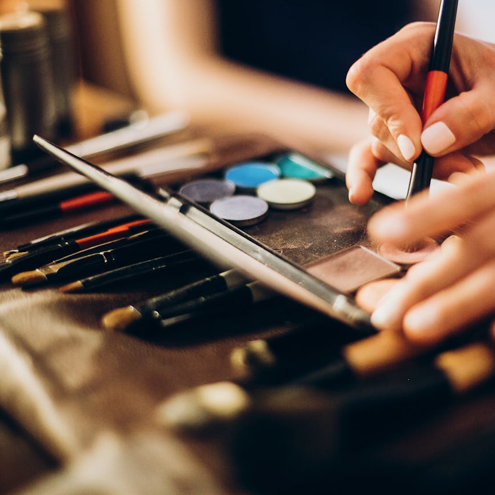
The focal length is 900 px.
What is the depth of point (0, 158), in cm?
47.8
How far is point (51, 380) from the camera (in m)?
0.32
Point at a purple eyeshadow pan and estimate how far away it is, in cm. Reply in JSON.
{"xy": [240, 209], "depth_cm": 41.9}
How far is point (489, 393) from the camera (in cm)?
31.1
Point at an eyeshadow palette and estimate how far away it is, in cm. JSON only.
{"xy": [263, 225], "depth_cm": 40.9}
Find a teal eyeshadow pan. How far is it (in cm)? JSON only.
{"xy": [302, 168], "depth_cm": 46.4}
